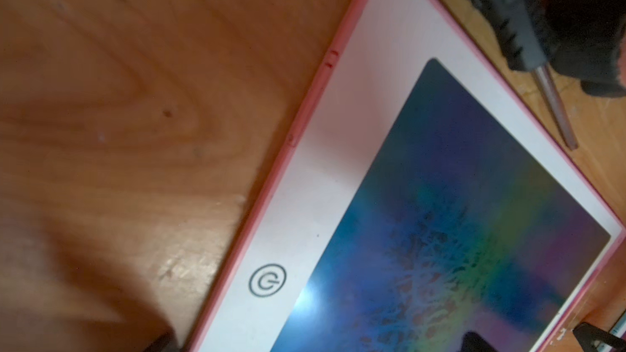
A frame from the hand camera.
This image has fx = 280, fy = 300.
Q: How wide is the power symbol where the fingers would close on it (inches)?
A: 0.5 inches
Q: what is distance of the power symbol to the camera
(in inches)
A: 3.7 inches
